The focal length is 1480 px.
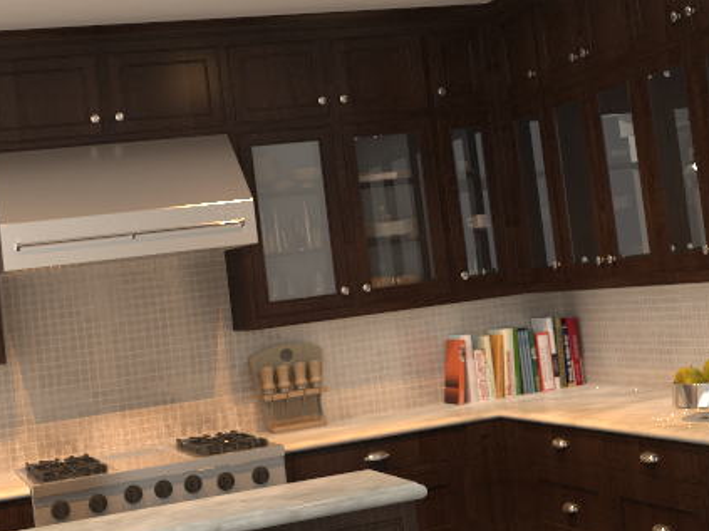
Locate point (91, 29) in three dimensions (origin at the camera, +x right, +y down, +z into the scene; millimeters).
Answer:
(-1019, -919, 5757)

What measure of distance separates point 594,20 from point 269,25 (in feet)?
4.47

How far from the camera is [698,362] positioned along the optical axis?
5.57m

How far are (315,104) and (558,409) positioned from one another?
1.58m

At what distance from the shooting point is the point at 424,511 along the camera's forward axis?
578 cm

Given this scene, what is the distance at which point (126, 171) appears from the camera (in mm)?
5657

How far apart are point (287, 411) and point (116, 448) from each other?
2.28ft

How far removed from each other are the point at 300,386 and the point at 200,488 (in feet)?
2.75

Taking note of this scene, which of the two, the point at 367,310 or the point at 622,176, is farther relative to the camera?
the point at 367,310

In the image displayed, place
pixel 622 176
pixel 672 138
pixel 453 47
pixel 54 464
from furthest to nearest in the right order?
pixel 453 47
pixel 54 464
pixel 622 176
pixel 672 138

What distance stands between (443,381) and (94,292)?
5.06ft

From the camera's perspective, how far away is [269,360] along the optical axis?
6.17 meters

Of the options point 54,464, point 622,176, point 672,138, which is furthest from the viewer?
point 54,464

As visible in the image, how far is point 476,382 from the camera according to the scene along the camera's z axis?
248 inches

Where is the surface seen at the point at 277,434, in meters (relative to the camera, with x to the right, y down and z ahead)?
(-0.31, 0.68, 6.03)

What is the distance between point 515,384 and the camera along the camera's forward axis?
6.36 metres

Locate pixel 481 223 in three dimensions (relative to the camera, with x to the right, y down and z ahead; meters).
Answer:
(0.54, -0.18, 6.24)

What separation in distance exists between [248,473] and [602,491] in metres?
1.30

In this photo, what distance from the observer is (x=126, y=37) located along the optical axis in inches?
229

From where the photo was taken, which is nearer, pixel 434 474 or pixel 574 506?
pixel 574 506

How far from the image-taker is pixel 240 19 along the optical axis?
19.5 ft

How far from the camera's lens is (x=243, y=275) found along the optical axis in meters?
5.91
